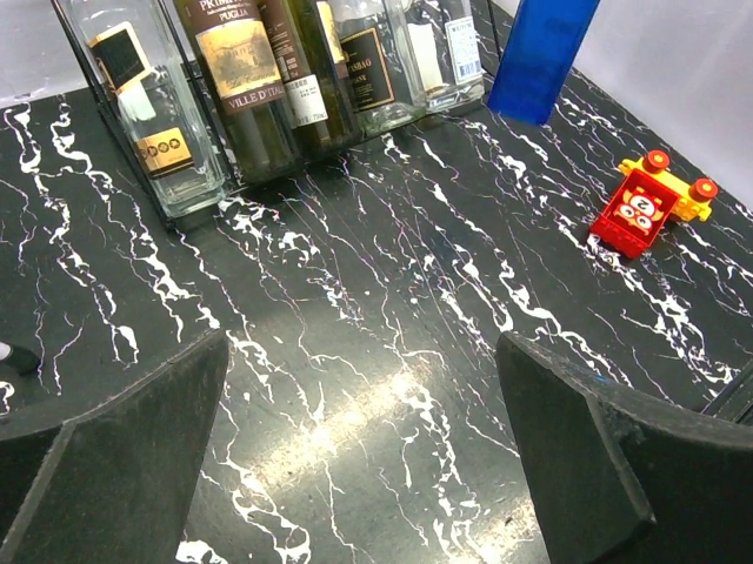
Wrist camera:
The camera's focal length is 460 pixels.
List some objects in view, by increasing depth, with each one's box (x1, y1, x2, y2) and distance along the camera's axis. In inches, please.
1. blue plastic cup: [488, 0, 600, 126]; 14.6 in
2. clear glass bottle: [62, 0, 225, 219]; 15.2 in
3. black wire rack: [51, 0, 501, 228]; 16.6 in
4. dark green wine bottle: [174, 0, 300, 183]; 16.7 in
5. dark green wine bottle: [258, 0, 362, 157]; 18.8 in
6. clear glass bottle: [329, 0, 427, 135]; 20.3 in
7. clear glass bottle: [406, 0, 484, 113]; 21.6 in
8. red and yellow toy: [591, 150, 718, 258]; 22.5 in

